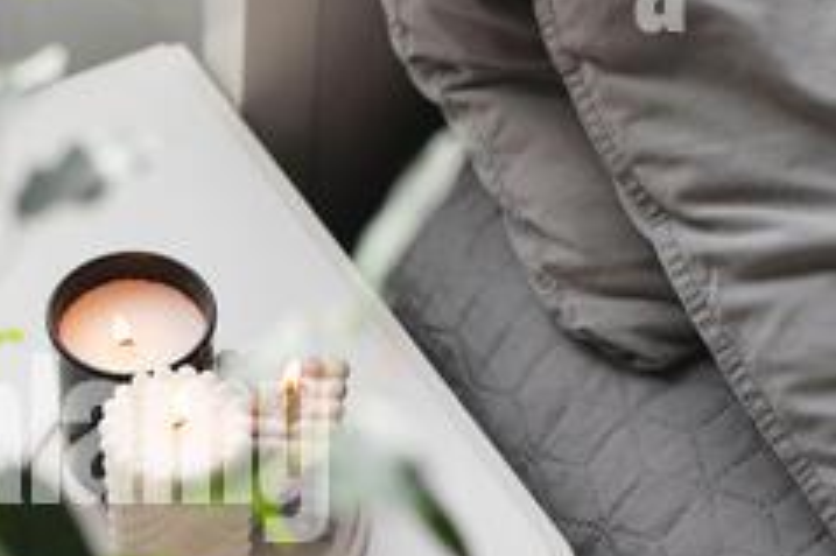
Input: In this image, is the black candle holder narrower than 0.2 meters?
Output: Yep.
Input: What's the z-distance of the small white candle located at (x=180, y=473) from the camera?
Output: Approx. 1.138 meters.
